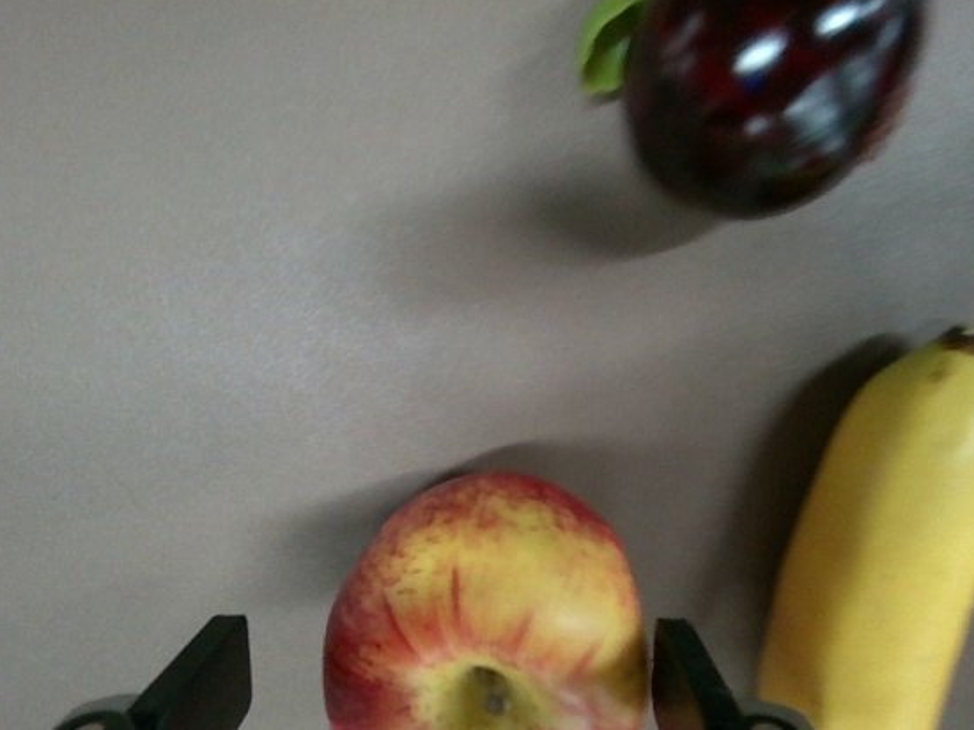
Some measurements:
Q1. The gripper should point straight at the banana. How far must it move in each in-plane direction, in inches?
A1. Right: 4.1 inches / up: 1.6 inches

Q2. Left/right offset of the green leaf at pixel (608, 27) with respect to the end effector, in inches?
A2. Right: 1.3 inches

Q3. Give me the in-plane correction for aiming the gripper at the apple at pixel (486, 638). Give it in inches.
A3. Right: 0.3 inches / up: 0.8 inches

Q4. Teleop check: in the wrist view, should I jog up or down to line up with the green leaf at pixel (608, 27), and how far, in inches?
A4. Up: 5.5 inches

